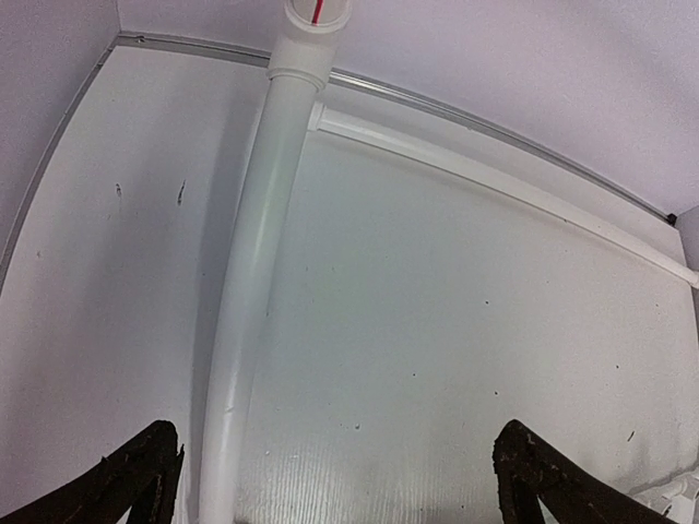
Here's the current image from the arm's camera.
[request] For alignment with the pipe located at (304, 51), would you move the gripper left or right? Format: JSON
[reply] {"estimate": "left"}
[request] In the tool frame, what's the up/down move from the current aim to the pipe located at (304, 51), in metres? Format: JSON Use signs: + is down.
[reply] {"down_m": -0.107}
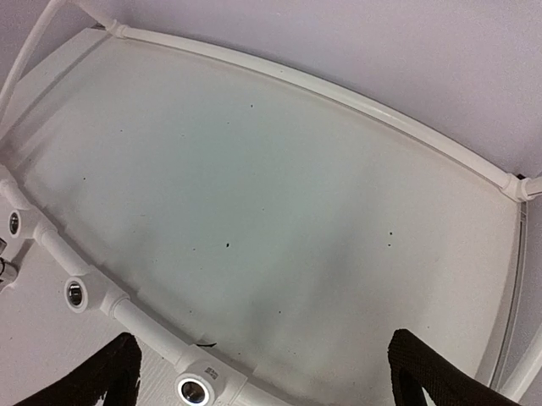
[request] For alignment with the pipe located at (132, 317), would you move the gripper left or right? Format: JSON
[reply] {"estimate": "left"}
